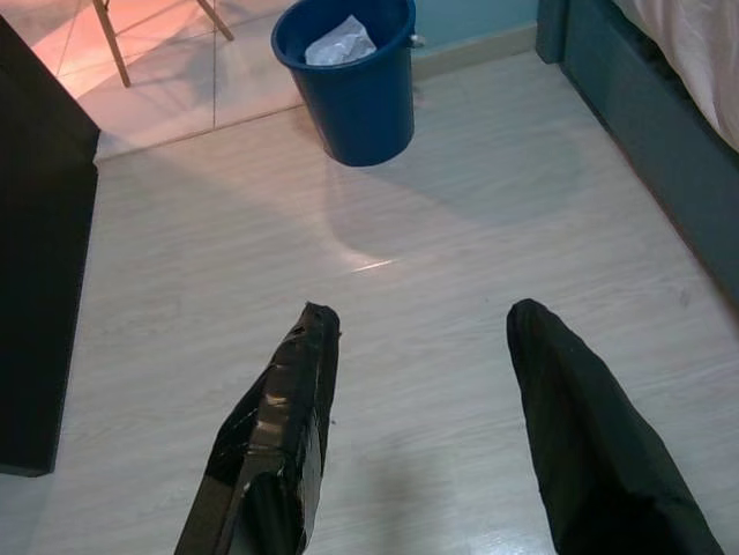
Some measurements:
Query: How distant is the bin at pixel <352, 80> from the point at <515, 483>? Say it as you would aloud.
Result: Seven hundred thirty-eight millimetres.
